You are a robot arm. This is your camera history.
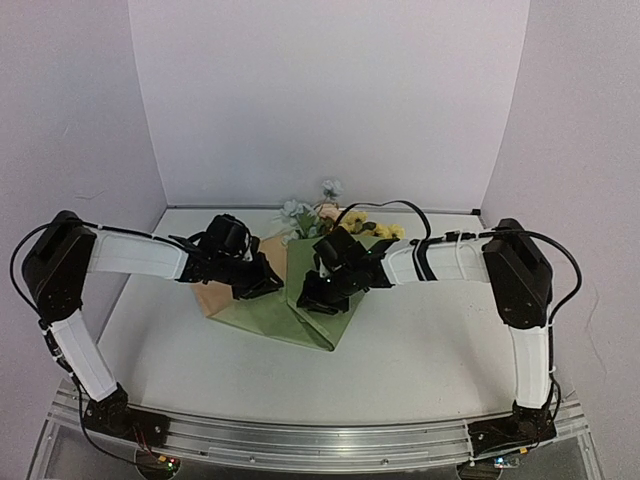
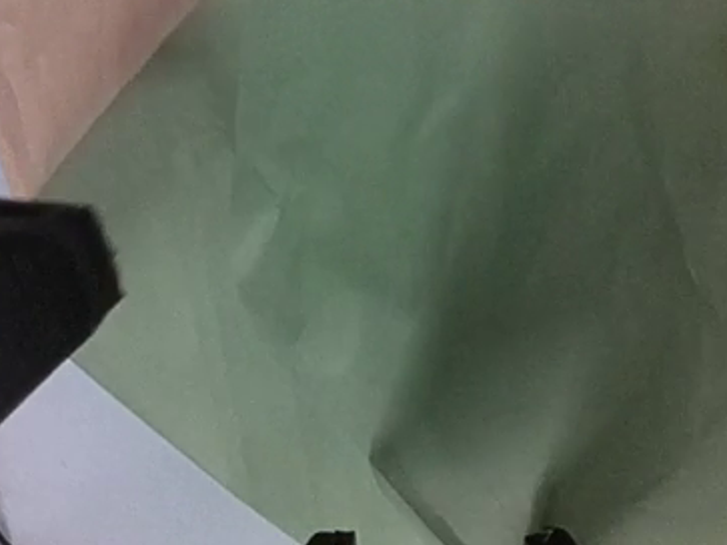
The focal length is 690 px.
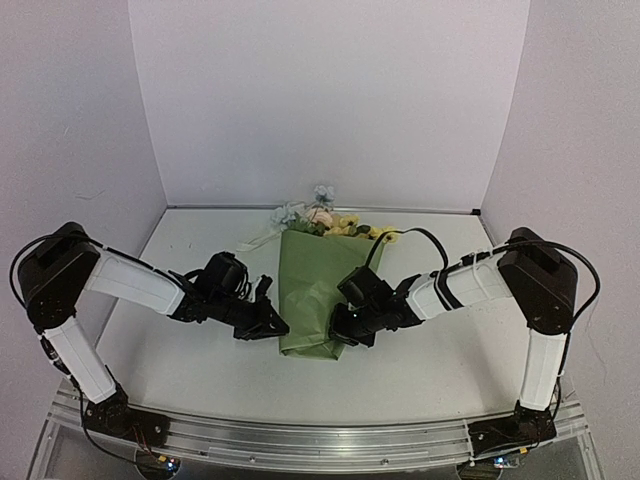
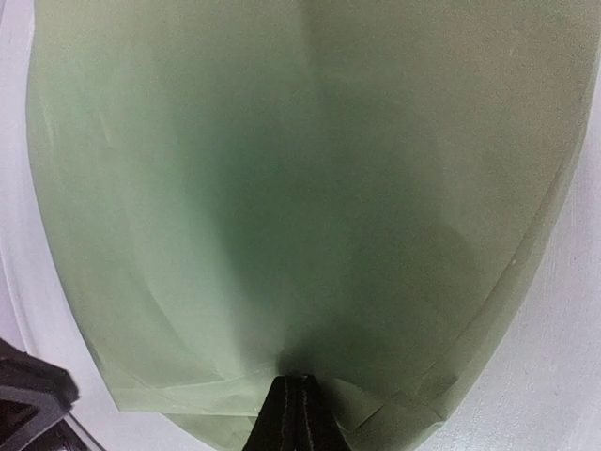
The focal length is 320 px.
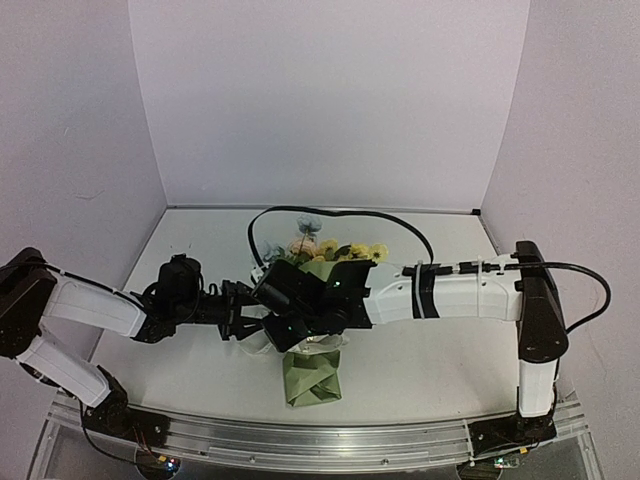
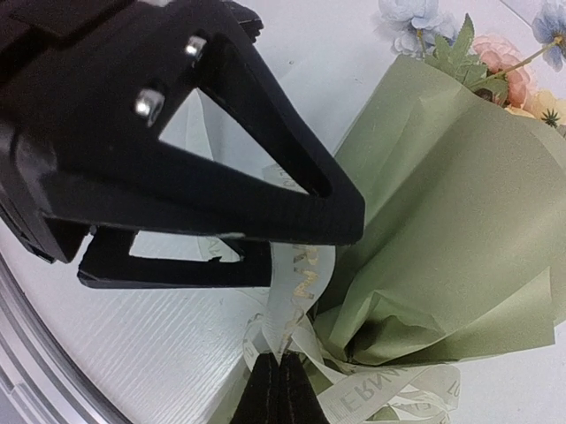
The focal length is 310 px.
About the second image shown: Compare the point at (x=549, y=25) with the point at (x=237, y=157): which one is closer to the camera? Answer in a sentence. From the camera's viewpoint, the closer of the point at (x=549, y=25) and the point at (x=237, y=157) is the point at (x=549, y=25).
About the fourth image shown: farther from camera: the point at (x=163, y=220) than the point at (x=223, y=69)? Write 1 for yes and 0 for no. 1
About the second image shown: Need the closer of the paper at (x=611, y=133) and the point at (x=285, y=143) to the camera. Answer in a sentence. From the camera's viewpoint, the closer of the paper at (x=611, y=133) and the point at (x=285, y=143) is the paper at (x=611, y=133).
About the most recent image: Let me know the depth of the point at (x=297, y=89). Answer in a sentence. The z-distance from the camera to the point at (x=297, y=89) is 25.4 cm.
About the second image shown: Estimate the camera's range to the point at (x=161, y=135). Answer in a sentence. The point at (x=161, y=135) appears at a camera distance of 20.2 cm.
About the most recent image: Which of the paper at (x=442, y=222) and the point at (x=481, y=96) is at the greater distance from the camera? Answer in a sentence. Of the paper at (x=442, y=222) and the point at (x=481, y=96), the one sitting further away is the point at (x=481, y=96).
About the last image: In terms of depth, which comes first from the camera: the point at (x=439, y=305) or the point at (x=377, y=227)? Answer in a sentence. Depth-wise, of the point at (x=439, y=305) and the point at (x=377, y=227), the nearer is the point at (x=439, y=305).
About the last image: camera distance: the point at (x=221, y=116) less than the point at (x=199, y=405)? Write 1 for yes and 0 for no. 0
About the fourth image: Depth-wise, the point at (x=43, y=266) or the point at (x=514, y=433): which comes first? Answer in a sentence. Of the point at (x=43, y=266) and the point at (x=514, y=433), the one in front from the camera's view is the point at (x=514, y=433).
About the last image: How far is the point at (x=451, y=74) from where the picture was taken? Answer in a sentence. From where the picture was taken, the point at (x=451, y=74) is about 19.4 cm away.
